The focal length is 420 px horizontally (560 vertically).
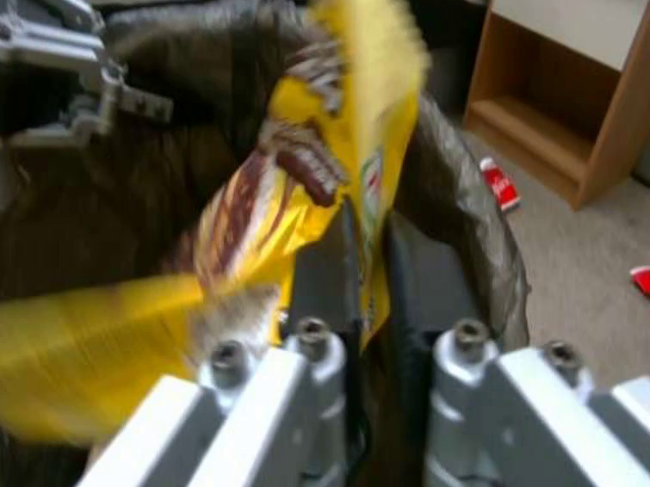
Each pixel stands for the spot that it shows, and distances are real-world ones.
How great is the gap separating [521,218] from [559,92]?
1.751 feet

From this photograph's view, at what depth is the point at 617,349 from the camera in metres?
0.772

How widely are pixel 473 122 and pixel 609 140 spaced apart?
0.389 metres

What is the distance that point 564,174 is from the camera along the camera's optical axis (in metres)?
1.089

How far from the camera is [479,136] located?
1.291m

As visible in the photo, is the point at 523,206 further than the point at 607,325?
Yes

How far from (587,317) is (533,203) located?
32.5 centimetres

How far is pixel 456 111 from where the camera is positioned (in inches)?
54.40

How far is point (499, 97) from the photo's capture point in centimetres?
133.9

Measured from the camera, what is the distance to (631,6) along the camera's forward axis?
0.870 meters

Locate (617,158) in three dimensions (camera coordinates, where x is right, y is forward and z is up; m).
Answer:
(0.794, 1.099, 0.173)

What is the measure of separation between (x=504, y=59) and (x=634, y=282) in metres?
0.645

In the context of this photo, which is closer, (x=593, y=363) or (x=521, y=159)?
(x=593, y=363)

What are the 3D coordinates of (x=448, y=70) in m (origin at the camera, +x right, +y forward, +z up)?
(0.391, 1.307, 0.408)

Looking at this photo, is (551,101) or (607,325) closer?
(607,325)

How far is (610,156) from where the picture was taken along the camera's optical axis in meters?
1.061

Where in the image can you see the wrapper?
[355,152]

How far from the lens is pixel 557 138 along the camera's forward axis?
3.899 ft
